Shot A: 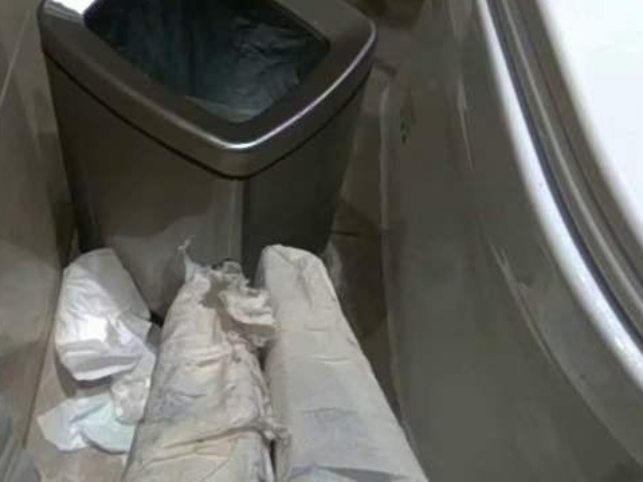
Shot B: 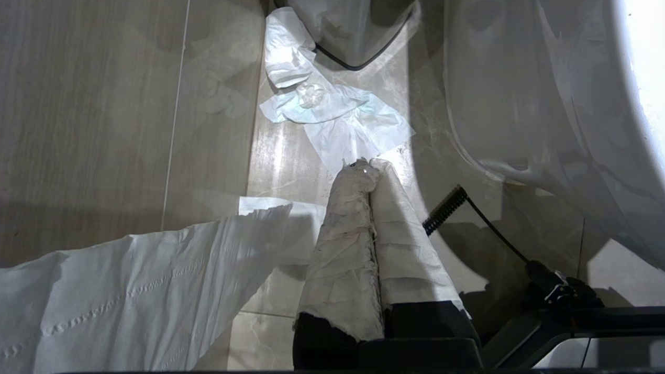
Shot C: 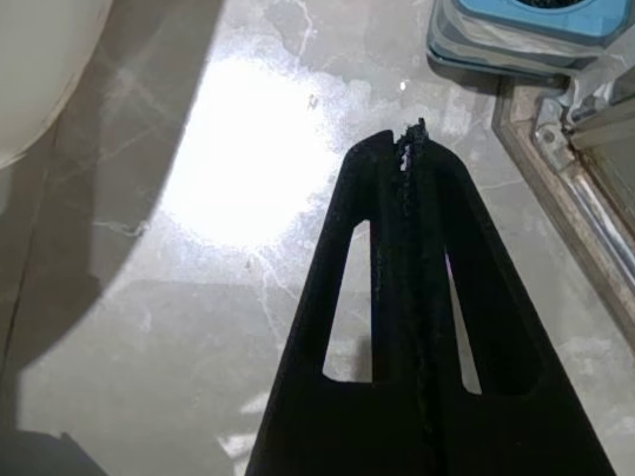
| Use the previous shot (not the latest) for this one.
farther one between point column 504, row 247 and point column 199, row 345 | point column 504, row 247 |
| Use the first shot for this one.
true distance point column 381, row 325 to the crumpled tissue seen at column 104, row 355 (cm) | 28 |
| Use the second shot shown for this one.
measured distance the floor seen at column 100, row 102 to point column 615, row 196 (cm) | 37 |
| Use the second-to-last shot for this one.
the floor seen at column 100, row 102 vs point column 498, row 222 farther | point column 498, row 222 |
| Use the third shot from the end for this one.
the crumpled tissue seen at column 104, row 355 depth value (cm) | 77 |
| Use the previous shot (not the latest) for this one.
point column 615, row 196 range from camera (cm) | 24 |
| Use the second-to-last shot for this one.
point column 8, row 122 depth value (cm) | 17 |
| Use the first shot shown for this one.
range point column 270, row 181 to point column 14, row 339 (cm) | 26 |
